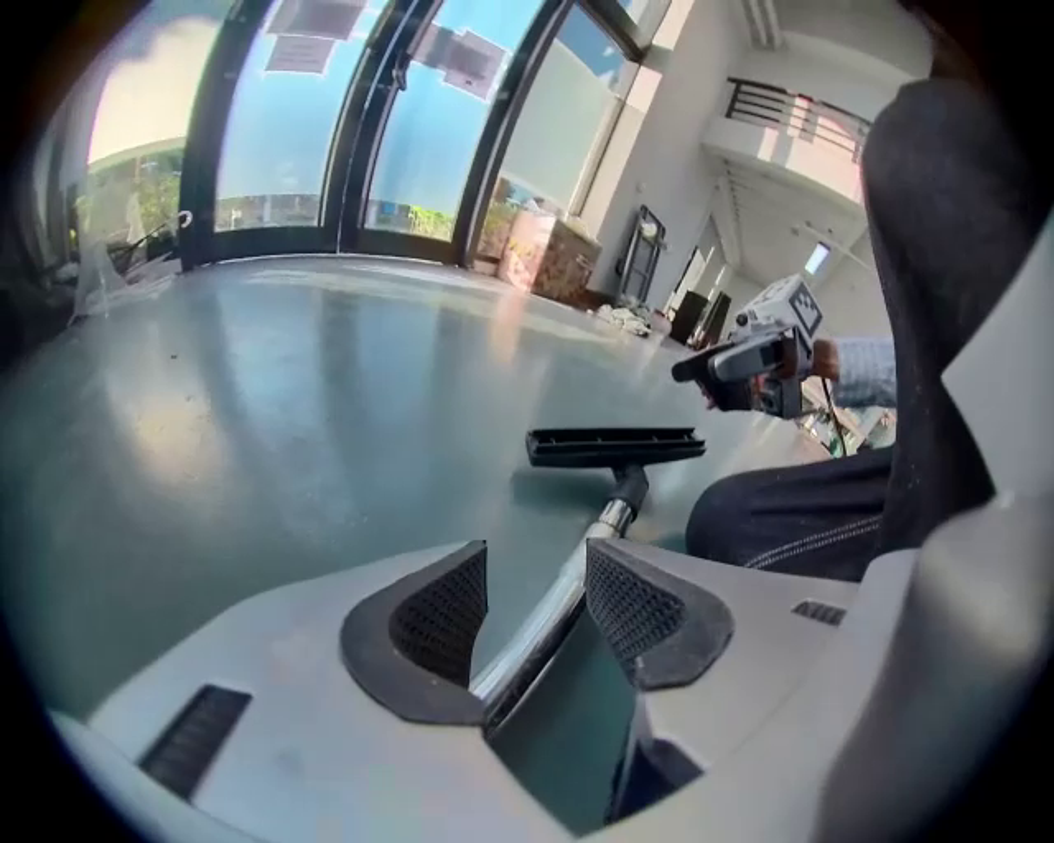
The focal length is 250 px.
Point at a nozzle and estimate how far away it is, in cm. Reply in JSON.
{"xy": [613, 445], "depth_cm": 29.0}
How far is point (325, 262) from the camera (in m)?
0.837
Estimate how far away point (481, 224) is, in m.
1.401
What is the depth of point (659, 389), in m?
0.794
